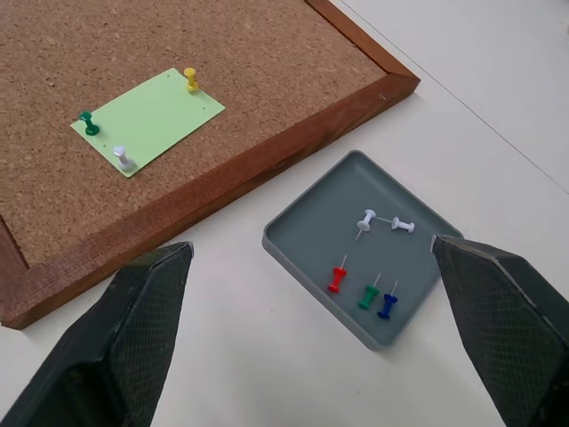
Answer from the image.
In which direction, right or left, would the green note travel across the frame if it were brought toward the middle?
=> right
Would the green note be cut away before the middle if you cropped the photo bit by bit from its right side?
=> no
